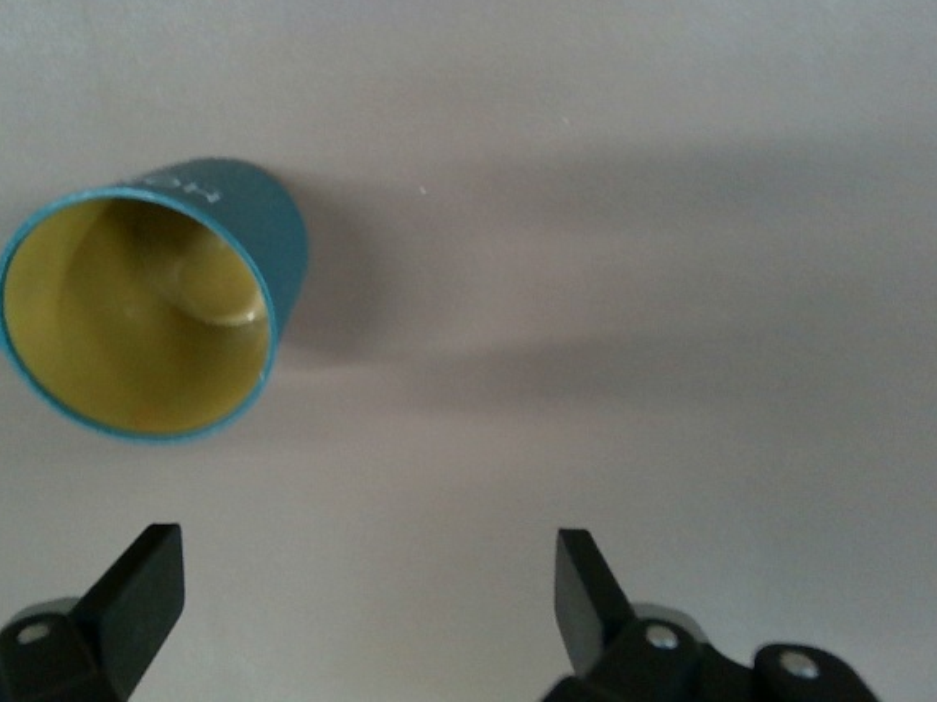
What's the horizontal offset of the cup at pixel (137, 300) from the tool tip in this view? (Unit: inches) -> 4.1 inches left
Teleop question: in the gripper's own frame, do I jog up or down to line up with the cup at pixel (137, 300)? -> up
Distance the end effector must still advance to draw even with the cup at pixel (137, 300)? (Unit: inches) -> 4.3 inches
